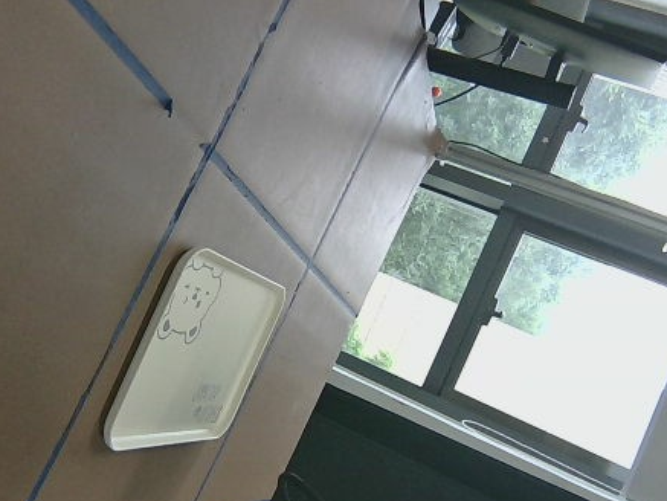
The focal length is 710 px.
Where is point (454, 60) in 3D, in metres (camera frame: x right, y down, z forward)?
(0.209, -0.330, 1.267)

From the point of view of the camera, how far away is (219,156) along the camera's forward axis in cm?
69.6

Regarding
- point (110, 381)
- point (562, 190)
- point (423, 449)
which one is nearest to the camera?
point (110, 381)

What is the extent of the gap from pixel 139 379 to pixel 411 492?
5.122ft

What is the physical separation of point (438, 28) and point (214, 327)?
67.7cm

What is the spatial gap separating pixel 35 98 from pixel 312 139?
465 millimetres

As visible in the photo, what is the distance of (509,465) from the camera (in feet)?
6.79

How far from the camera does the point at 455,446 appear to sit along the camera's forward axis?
210.3cm

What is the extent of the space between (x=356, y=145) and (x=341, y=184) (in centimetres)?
5.9

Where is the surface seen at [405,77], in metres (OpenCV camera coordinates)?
(0.112, -0.270, 1.135)

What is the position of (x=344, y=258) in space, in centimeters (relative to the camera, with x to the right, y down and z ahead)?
(1.8, 1.4, 119.7)

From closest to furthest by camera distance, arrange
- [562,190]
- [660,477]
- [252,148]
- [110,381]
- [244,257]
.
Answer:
[110,381]
[252,148]
[244,257]
[562,190]
[660,477]

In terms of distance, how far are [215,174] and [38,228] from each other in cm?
23.0

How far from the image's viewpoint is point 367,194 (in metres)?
1.18

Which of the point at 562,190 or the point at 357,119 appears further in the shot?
the point at 562,190

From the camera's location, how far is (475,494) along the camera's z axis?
205.6 cm

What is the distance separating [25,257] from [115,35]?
0.550ft

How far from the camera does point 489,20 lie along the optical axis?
113.2 centimetres

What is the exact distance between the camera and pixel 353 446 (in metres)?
2.15

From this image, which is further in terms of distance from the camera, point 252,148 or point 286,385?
point 286,385

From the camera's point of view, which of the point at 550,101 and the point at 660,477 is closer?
the point at 550,101

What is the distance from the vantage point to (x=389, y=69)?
105.3cm

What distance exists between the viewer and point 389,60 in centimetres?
103.9
